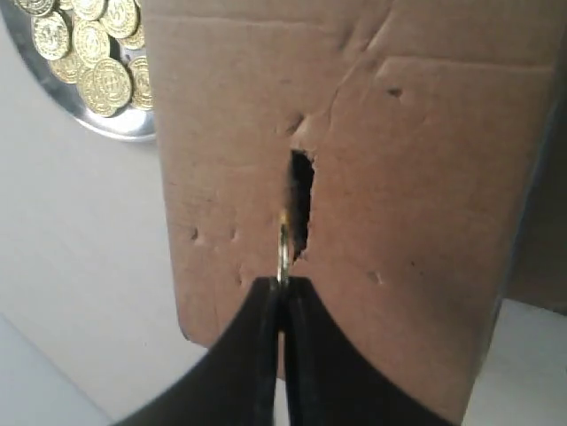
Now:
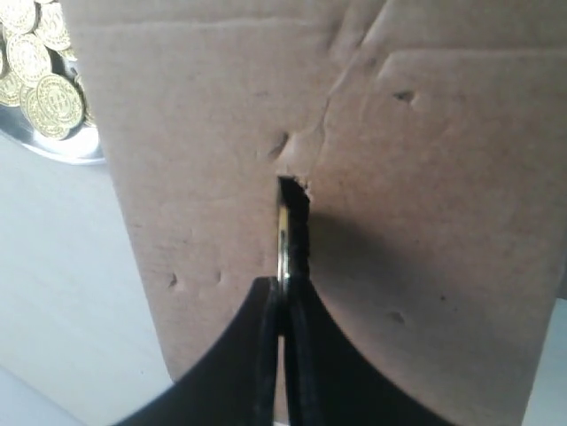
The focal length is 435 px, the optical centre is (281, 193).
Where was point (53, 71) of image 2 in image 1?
[110, 56]
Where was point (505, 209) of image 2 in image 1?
[465, 190]
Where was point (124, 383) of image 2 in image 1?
[130, 352]
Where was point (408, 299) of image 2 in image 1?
[385, 262]
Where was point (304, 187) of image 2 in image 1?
[311, 161]
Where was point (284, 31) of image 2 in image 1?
[309, 33]
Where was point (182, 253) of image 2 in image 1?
[205, 210]
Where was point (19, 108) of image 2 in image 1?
[75, 85]
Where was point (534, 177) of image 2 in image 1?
[488, 165]
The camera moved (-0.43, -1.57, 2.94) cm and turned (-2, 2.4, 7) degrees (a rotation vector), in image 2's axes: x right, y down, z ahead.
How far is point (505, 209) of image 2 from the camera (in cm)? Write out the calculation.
Match in image 1: (465, 190)
Lens distortion: small
Without the rotation = (465, 190) rotated by (2, -2.4, -7) degrees = (442, 154)
Parallax in x = 442 − 505 = -63 px
Pixels from centre = 442 − 281 = 161 px
Depth = (focal length × move right − pixels from centre × move ahead) ÷ parallax = (435 × (-0.43) − 161 × 2.94) ÷ (-63) = (-187.05 − 473.34) ÷ (-63) = -660.39 ÷ (-63) = 10.5 cm
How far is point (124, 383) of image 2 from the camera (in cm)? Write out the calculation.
Match in image 1: (130, 352)
Lens distortion: small
Without the rotation = (130, 352) rotated by (2, -2.4, -7) degrees = (131, 355)
Parallax in y = 355 − 383 = -28 px
Pixels from centre = 355 − 193 = 162 px
Depth = (focal length × move down − pixels from centre × move ahead) ÷ parallax = (435 × (-1.57) − 162 × 2.94) ÷ (-28) = (-682.95 − 476.28) ÷ (-28) = -1159.23 ÷ (-28) = 41.4 cm
